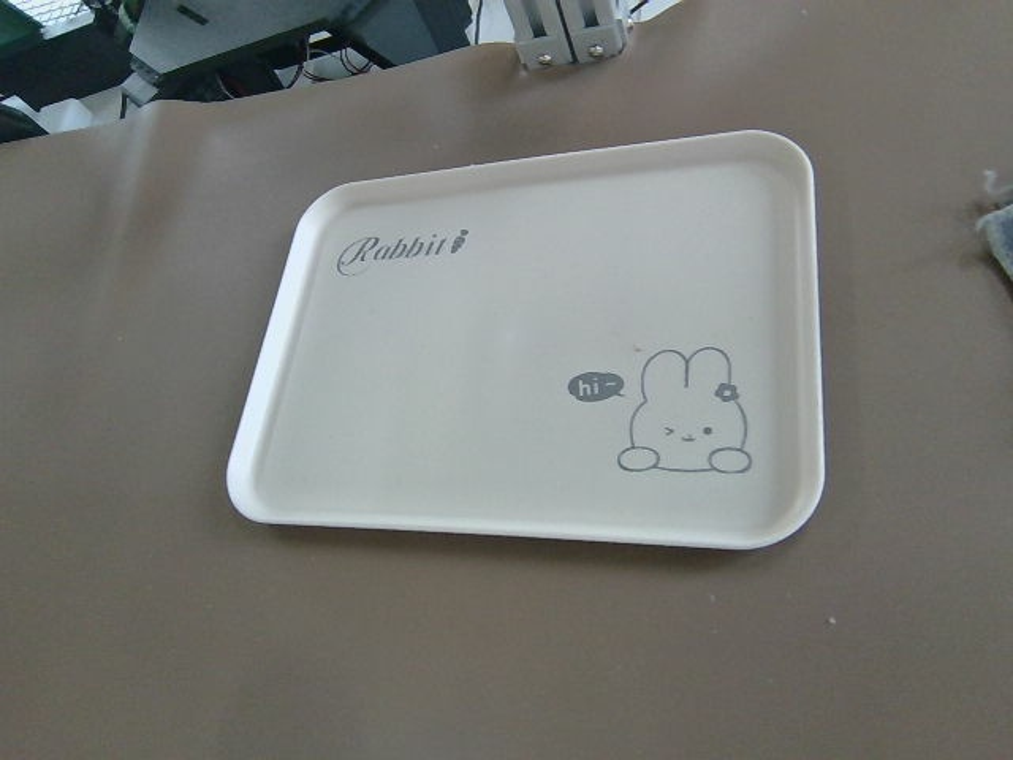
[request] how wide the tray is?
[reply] About 31 cm
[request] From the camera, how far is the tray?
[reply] About 39 cm
